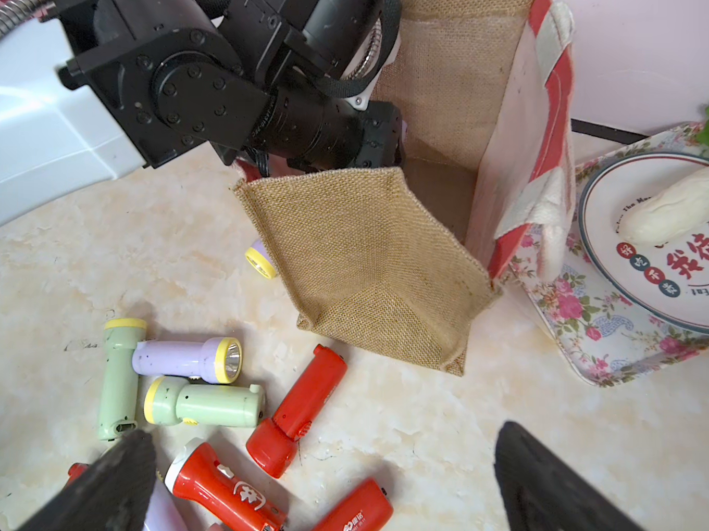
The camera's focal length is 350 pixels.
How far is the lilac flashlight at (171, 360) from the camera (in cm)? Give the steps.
True span ≈ 12.4 cm
Edge pixels: (132, 360), (241, 360)
Apparent span = 241 − 132 = 109 px
Depth = focal length × true span / apparent span = 350 × 12.4 / 109 = 39.8 cm
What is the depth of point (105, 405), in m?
0.382
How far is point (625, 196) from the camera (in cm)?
40.7
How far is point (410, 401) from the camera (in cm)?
36.9
